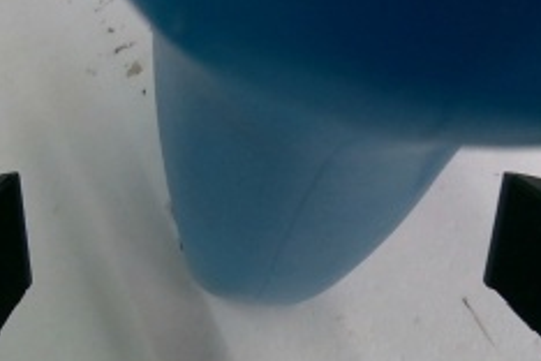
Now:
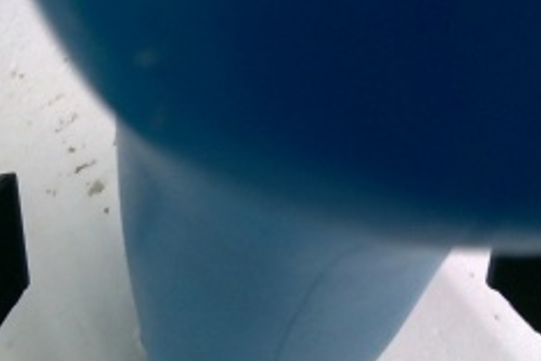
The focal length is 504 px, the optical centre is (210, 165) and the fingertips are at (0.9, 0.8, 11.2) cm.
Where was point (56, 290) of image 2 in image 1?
[95, 163]
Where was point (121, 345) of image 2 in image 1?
[155, 215]
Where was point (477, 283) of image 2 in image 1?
[495, 182]
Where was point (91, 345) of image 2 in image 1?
[127, 215]
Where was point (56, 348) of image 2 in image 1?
[96, 215]
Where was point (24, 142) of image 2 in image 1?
[64, 21]
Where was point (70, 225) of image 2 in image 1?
[110, 104]
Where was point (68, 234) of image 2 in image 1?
[107, 112]
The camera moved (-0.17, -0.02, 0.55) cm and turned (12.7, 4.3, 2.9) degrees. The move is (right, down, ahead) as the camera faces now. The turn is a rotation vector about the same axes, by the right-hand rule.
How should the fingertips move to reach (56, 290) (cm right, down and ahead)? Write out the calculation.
Match in image 1: (95, 163)
Lens distortion: small
Corrected for the turn = (95, 163) rotated by (-12.7, -4.3, -2.9) degrees = (54, 285)
Shift in y = 285 - 290 = -5 px, too small to triangulate
Depth by eye ~ 15.9 cm
Right of the camera = (x - centre x) * depth / focal length = (56 - 210) * 15.9 / 504 = -4.9 cm
Down from the camera = (y - centre y) * depth / focal length = (290 - 165) * 15.9 / 504 = 3.9 cm
Offset = (right, down, depth) - fingertips = (-4.9, 3.9, 15.9) - (0.9, 0.8, 11.2) = (-5.8, 3.1, 4.7) cm
Between the fingers? no
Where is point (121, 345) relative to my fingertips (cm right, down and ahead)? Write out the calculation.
Match in image 1: (155, 215)
Lens distortion: small
Corrected for the turn = (155, 215) rotated by (-12.7, -4.3, -2.9) degrees = (118, 338)
Shift in y = 338 - 345 = -7 px, too small to triangulate
Depth by eye ~ 15.1 cm
Right of the camera = (x - centre x) * depth / focal length = (121 - 210) * 15.1 / 504 = -2.7 cm
Down from the camera = (y - centre y) * depth / focal length = (345 - 165) * 15.1 / 504 = 5.4 cm
Offset = (right, down, depth) - fingertips = (-2.7, 5.4, 15.1) - (0.9, 0.8, 11.2) = (-3.6, 4.6, 3.9) cm
Between the fingers? no
